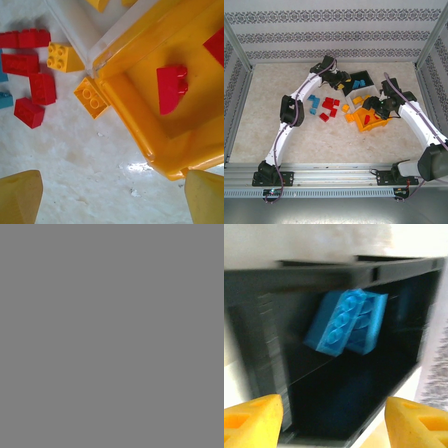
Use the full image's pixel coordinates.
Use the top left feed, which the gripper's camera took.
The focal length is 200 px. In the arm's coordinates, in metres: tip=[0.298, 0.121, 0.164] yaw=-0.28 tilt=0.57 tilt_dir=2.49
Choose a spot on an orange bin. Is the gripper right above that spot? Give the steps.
Orange bin: pixel (137, 122)
Spot straight below the gripper: (182, 106)
Error right in the picture ≈ -0.037 m
Error up in the picture ≈ -0.015 m
Picture right, in the arm's axes = (cos(yaw), sin(yaw)) = (cos(-0.28), sin(-0.28)) = (0.961, -0.276)
Picture up, in the arm's axes = (-sin(yaw), cos(yaw)) = (0.276, 0.961)
Move = error right × picture right + error up × picture up = -0.037 × (0.961, -0.276) + (-0.015) × (0.276, 0.961) = (-0.040, -0.004) m
New position = tip + move = (0.298, 0.121) + (-0.040, -0.004) = (0.258, 0.117) m
Length of the move = √((-0.040)² + (-0.004)²) = 0.040 m
Lined up (within 0.02 m)? 0.040 ≥ 0.02, so no
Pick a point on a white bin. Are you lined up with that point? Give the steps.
White bin: pixel (67, 25)
Spot straight below the gripper: (182, 106)
Error right in the picture ≈ -0.122 m
Error up in the picture ≈ 0.088 m
Picture right, in the arm's axes = (cos(yaw), sin(yaw)) = (cos(-0.28), sin(-0.28)) = (0.961, -0.276)
Picture up, in the arm's axes = (-sin(yaw), cos(yaw)) = (0.276, 0.961)
Move = error right × picture right + error up × picture up = -0.122 × (0.961, -0.276) + 0.088 × (0.276, 0.961) = (-0.093, 0.118) m
New position = tip + move = (0.298, 0.121) + (-0.093, 0.118) = (0.205, 0.239) m
Length of the move = √((-0.093)² + 0.118²) = 0.150 m
Lined up (within 0.02 m)? 0.150 ≥ 0.02, so no
